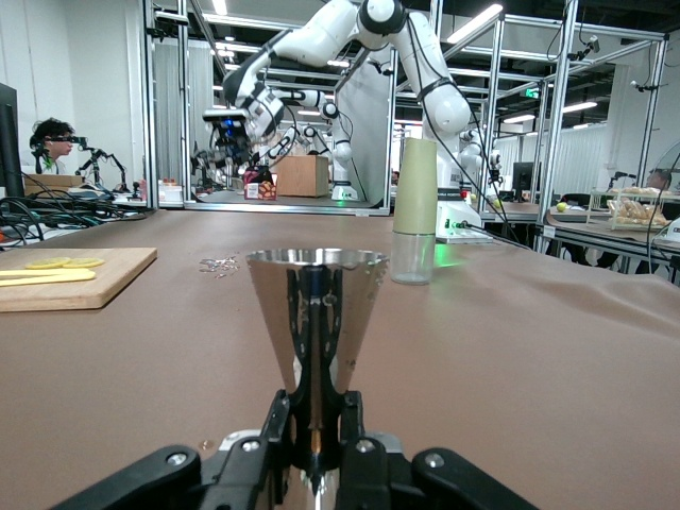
Operator: Which object has the greater depth, pixel x=259, y=70 or pixel x=476, y=435? Reply in plain English.
Robot: That's pixel x=259, y=70.
Operator: What distance separates pixel x=198, y=324 from the camera? [inches] Round it. Reply in plain English.
Robot: Somewhere near 18 inches.
Operator: Compare the depth of pixel x=235, y=362 and pixel x=336, y=29; which is closer to the camera? Reply in plain English.
Robot: Pixel x=235, y=362, it seems.
